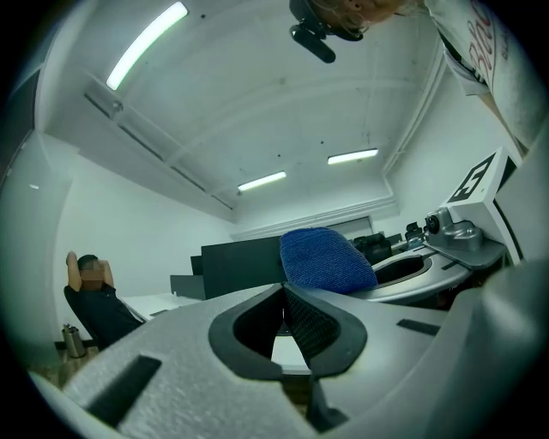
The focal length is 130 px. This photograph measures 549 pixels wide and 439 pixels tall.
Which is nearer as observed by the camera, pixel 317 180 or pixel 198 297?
pixel 198 297

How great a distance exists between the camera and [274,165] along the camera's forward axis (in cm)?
315.5

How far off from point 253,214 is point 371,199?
3585mm

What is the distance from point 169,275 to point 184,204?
5.009ft

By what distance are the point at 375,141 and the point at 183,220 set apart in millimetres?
4823

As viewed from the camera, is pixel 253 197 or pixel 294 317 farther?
pixel 253 197

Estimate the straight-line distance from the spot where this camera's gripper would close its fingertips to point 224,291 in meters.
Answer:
0.763

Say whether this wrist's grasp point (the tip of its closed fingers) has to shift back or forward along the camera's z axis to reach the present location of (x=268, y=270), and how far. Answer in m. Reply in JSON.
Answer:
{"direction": "forward", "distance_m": 0.610}

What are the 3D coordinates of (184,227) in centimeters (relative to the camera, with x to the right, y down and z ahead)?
(-197.6, 15.8, 234.8)

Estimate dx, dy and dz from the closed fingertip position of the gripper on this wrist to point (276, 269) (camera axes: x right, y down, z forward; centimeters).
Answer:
(-2.1, 23.4, 61.1)

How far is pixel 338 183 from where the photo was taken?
11.432 feet

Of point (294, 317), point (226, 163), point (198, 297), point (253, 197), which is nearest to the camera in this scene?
point (294, 317)

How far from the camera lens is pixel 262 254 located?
0.739 meters

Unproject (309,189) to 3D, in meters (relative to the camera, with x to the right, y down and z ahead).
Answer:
(0.899, -0.898, 3.733)

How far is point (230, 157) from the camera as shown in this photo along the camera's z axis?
2667mm

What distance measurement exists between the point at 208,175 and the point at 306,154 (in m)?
2.536

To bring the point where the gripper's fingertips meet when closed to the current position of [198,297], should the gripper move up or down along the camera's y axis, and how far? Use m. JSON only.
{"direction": "down", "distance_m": 0.698}

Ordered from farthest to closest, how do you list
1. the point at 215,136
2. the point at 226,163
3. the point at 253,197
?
the point at 253,197
the point at 226,163
the point at 215,136

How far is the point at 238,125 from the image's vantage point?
1.981m

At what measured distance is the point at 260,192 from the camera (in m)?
4.195

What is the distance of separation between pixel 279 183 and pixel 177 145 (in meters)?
2.868

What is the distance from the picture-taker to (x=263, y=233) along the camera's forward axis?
12.638 feet

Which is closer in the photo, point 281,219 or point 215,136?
point 215,136

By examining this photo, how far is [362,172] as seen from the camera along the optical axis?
129.22 inches

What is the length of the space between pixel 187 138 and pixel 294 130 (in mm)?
2116

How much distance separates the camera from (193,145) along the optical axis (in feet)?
6.624

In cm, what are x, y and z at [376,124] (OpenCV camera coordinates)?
(211.6, -208.4, 203.9)
